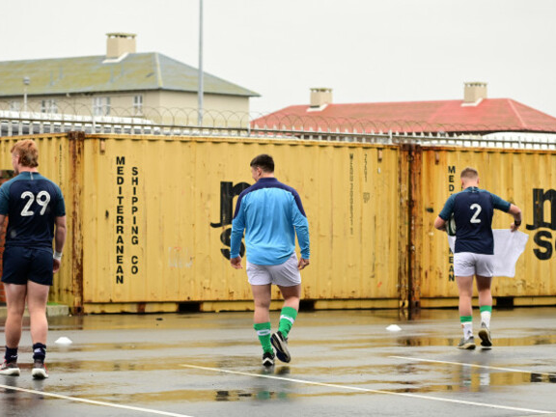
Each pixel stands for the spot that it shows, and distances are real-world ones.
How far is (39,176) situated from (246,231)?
2178 mm

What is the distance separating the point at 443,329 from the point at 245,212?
5197 mm

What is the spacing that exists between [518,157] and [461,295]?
26.1ft

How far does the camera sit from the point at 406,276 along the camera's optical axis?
20808 millimetres

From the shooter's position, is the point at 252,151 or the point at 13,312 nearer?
the point at 13,312

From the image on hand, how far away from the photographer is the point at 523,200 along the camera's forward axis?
21552 mm

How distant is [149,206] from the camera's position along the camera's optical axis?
62.4 feet

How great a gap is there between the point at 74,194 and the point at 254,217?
704cm

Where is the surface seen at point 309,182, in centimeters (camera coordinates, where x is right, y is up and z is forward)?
(48, 39, 1999)

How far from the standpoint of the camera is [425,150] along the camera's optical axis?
2084 cm

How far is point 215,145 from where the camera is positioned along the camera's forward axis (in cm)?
1948

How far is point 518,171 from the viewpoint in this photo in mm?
21505

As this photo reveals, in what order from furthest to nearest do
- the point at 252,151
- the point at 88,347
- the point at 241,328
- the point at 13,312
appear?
the point at 252,151, the point at 241,328, the point at 88,347, the point at 13,312

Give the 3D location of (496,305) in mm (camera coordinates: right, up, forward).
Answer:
(3609, -1602, 21738)

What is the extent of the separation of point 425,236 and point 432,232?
16 centimetres

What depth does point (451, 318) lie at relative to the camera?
18.8 m

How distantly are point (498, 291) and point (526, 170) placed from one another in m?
2.03

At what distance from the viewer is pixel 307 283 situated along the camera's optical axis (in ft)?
65.8

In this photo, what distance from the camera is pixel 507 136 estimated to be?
1251 inches

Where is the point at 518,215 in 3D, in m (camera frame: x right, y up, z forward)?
(2.60, -0.08, 14.21)

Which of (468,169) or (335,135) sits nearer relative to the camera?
(468,169)

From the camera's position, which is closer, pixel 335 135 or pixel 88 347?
pixel 88 347

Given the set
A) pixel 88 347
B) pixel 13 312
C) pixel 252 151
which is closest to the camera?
pixel 13 312
